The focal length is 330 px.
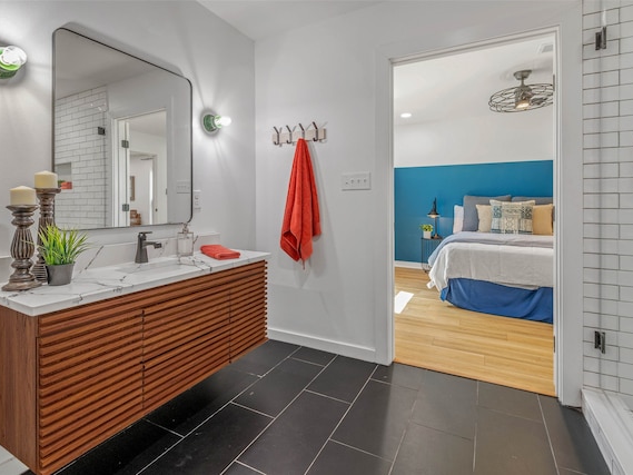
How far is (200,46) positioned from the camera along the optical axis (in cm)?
226

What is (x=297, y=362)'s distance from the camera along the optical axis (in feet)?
7.72

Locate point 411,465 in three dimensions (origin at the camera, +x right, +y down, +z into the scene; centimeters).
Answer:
(40, 97, 141)

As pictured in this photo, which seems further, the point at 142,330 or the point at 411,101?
the point at 411,101

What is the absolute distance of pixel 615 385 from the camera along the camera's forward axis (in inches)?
67.9

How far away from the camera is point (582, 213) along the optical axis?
1786 mm

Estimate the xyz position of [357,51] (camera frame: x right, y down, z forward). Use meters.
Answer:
(0.29, -1.31, 2.34)

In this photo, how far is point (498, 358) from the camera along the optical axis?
2428 millimetres

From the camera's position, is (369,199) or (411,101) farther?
(411,101)

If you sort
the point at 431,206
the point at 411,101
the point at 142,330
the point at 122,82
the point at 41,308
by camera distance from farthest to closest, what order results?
1. the point at 431,206
2. the point at 411,101
3. the point at 122,82
4. the point at 142,330
5. the point at 41,308

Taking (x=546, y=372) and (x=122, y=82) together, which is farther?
(x=546, y=372)

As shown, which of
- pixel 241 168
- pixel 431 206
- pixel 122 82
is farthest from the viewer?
pixel 431 206

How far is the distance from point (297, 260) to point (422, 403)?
4.26 ft

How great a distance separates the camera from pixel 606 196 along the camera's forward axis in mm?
1728

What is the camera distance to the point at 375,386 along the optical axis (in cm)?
204

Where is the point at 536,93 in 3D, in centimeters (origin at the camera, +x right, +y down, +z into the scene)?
(241, -157, 366)

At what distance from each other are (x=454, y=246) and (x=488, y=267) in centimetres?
40

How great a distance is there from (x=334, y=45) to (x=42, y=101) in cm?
185

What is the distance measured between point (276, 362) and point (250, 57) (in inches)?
95.3

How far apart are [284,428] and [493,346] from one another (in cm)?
186

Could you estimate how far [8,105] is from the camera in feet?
4.38

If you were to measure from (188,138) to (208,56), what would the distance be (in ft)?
2.13

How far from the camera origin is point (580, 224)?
1.79 meters
